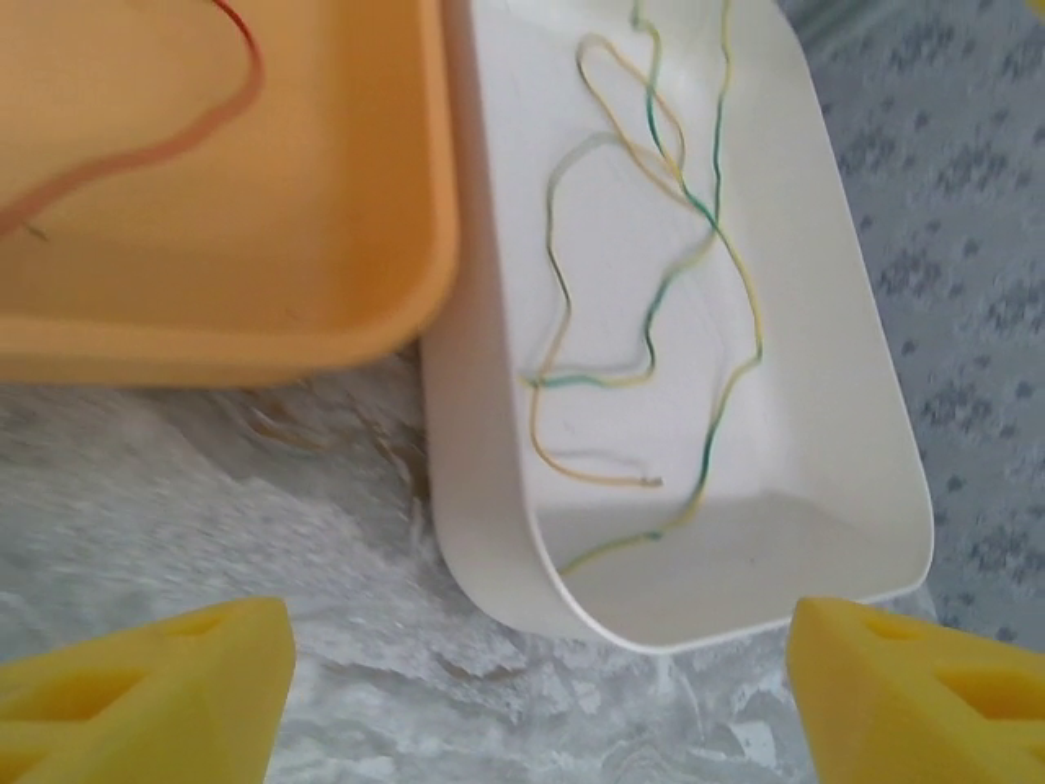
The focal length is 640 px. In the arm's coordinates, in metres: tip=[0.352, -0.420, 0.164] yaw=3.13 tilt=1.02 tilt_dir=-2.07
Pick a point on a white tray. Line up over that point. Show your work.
White tray: pixel (818, 497)
Going straight down, the gripper lands at: (262, 651)
Gap right in the image ≈ 0.291 m
Gap up in the image ≈ 0.088 m
Image right, in the arm's axes = (cos(yaw), sin(yaw)) = (cos(3.13), sin(3.13)) = (-1.000, 0.012)
Image up, in the arm's axes = (-sin(yaw), cos(yaw)) = (-0.012, -1.000)
Move = gap right × image right + gap up × image up = 0.291 × (-1.000, 0.012) + 0.088 × (-0.012, -1.000) = (-0.292, -0.085) m
Goal = tip + move = (0.352, -0.420) + (-0.292, -0.085) = (0.060, -0.505) m
Length of the move = √((-0.292)² + (-0.085)²) = 0.304 m
Lined up before the move (within 0.02 m)? 0.304 ≥ 0.02, so no
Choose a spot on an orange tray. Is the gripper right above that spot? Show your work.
Orange tray: pixel (284, 252)
Going straight down, the gripper lands at: (262, 651)
Gap right in the image ≈ -0.017 m, after correcting for the viewing angle (in raw pixels, the point is right of the landing spot)
Gap up in the image ≈ 0.138 m
Image right, in the arm's axes = (cos(yaw), sin(yaw)) = (cos(3.13), sin(3.13)) = (-1.000, 0.012)
Image up, in the arm's axes = (-sin(yaw), cos(yaw)) = (-0.012, -1.000)
Move = gap right × image right + gap up × image up = -0.017 × (-1.000, 0.012) + 0.138 × (-0.012, -1.000) = (0.015, -0.138) m
Goal = tip + move = (0.352, -0.420) + (0.015, -0.138) = (0.367, -0.558) m
Length of the move = √(0.015² + (-0.138)²) = 0.139 m
Lined up (within 0.02 m)? 0.139 ≥ 0.02, so no
